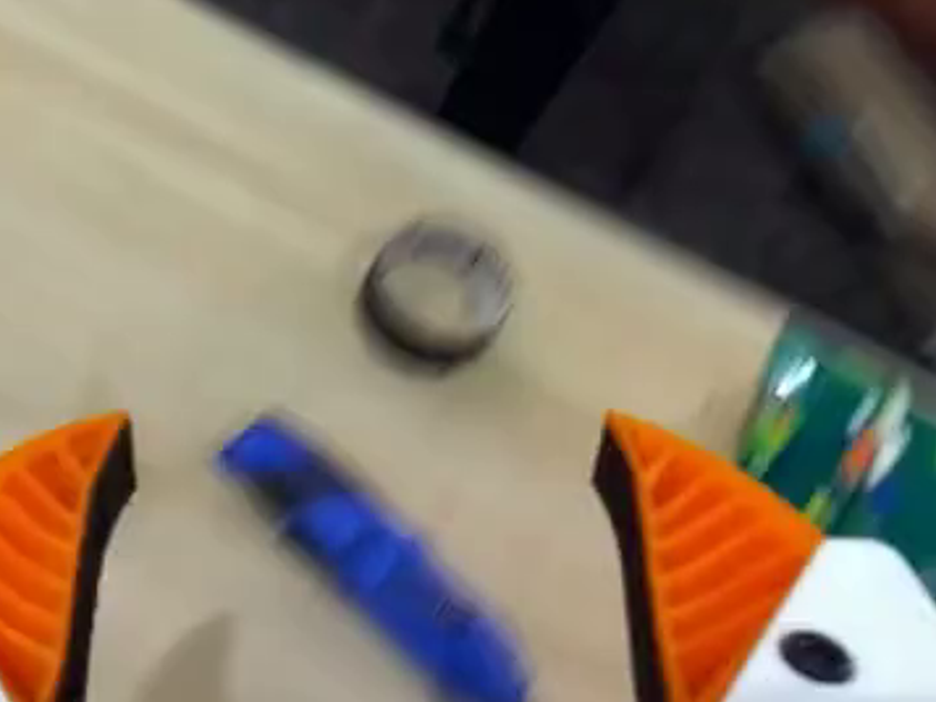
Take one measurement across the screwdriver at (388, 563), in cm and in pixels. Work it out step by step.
Actual size ≈ 5.3 cm
Endpoints: (349, 601), (417, 537)
Size in the image = sqrt((417 - 349)^2 + (601 - 537)^2) = 93 px
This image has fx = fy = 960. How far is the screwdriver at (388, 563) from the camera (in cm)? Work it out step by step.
Distance from the camera = focal length * actual size / size in the image = 960 * 5.3 / 93 = 54.7 cm
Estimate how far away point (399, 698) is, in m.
0.52
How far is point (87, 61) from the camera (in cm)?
61.9
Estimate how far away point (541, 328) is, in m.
0.62
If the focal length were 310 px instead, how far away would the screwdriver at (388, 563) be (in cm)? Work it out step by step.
Distance from the camera = focal length * actual size / size in the image = 310 * 5.3 / 93 = 17.7 cm
